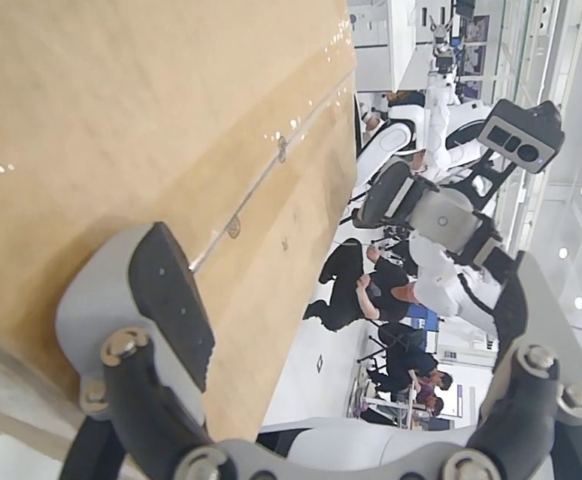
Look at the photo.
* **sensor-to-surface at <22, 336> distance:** 8.5 centimeters.
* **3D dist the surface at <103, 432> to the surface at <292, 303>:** 16.7 centimeters.
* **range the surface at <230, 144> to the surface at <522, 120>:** 26.5 centimeters.
